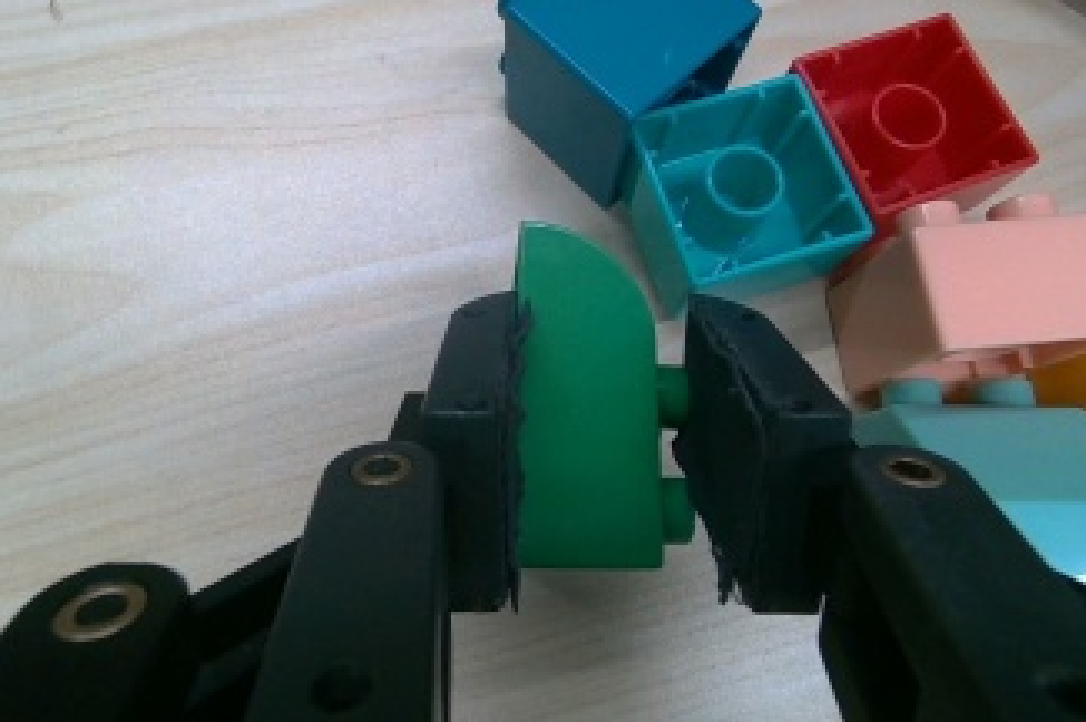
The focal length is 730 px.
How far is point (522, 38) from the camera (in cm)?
11.9
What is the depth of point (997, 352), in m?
0.106
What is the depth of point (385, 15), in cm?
15.3
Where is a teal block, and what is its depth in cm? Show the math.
Position in the image: (750, 218)
Endpoints: (632, 222), (838, 166)
Span in the image = sqrt((838 - 632)^2 + (222 - 166)^2) = 213 px
Physical span ≈ 3.5 cm
Depth = focal length * physical span / span in the image = 730 * 3.5 / 213 = 12.0 cm
